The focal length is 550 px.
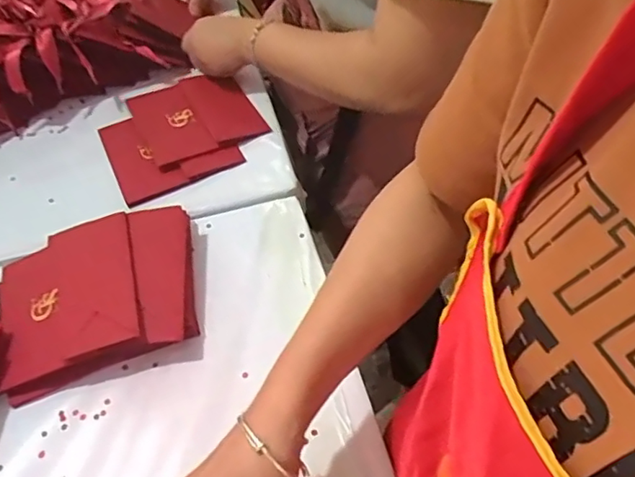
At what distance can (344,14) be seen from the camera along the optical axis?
58.6 centimetres

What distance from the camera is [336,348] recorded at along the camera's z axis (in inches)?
13.49

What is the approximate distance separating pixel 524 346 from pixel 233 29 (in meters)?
0.587

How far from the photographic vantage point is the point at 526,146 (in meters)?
0.220

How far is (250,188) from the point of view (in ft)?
1.976

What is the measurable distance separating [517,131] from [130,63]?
599 millimetres

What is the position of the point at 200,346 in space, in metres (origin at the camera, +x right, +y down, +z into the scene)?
(-0.107, 0.097, 0.500)

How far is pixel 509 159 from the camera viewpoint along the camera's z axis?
8.95 inches

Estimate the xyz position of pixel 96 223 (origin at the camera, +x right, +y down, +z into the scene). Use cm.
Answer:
(-21.5, -1.5, 53.0)

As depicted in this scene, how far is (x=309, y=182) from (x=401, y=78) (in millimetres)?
298

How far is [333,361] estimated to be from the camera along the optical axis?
0.342 m

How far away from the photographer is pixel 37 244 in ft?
1.910

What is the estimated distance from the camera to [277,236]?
572 mm

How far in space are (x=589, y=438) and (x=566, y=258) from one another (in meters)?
0.053

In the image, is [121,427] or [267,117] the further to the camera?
[267,117]

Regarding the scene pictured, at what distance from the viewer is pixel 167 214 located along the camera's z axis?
1.806 ft

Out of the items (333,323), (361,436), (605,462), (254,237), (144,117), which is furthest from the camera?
(144,117)

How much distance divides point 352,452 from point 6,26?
0.604 meters

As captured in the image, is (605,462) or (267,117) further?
(267,117)

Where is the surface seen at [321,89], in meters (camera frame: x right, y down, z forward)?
(0.004, -0.150, 0.558)

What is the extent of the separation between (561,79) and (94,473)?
42.8cm

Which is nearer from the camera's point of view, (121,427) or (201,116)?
(121,427)

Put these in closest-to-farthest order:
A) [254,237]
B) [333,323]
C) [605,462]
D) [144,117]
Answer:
[605,462] < [333,323] < [254,237] < [144,117]
